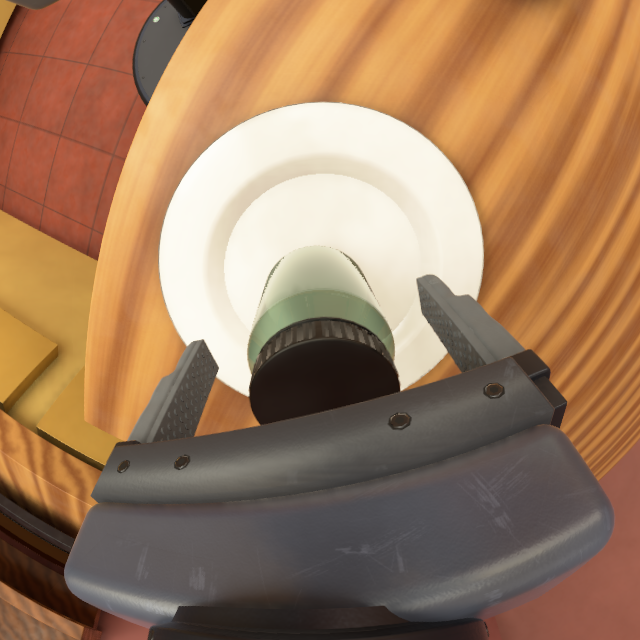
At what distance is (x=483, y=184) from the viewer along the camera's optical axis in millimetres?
217

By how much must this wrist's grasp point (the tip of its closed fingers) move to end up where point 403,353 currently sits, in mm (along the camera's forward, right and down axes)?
(114, 78, 26)

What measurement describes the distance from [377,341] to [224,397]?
0.739ft

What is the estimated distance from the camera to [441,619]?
0.089 ft

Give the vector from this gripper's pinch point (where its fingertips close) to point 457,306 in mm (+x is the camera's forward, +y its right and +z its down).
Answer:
(-45, 56, -8)

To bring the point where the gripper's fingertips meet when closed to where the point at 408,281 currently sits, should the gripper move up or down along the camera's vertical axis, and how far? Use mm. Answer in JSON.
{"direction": "up", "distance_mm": 34}

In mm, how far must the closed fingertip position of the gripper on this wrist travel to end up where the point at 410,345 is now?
140

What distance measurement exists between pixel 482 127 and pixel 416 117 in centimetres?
5.8

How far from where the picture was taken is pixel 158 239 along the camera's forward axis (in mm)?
227

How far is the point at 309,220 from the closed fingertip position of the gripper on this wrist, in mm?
102

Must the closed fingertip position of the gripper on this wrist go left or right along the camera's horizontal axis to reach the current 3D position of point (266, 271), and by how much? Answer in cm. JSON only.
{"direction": "left", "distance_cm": 3.7}

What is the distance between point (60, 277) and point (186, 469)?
3.953ft

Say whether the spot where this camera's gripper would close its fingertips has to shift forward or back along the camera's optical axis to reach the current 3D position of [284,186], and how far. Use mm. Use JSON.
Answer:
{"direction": "forward", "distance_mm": 55}

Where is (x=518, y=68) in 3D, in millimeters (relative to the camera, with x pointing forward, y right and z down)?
(167, 167, -211)

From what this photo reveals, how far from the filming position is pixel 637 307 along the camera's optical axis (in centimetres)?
28.2

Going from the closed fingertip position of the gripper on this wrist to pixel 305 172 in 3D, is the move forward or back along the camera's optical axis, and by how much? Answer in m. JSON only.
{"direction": "forward", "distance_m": 0.050}

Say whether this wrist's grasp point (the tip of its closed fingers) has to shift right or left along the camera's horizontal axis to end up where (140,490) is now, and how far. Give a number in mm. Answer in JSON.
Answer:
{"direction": "left", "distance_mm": 37}

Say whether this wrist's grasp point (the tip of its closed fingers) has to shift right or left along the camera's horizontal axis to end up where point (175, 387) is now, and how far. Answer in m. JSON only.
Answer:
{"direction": "left", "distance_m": 0.056}

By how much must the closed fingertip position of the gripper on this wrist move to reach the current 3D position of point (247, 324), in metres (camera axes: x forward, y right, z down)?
(0.105, -0.056, 0.001)

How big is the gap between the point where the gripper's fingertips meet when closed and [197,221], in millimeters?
123
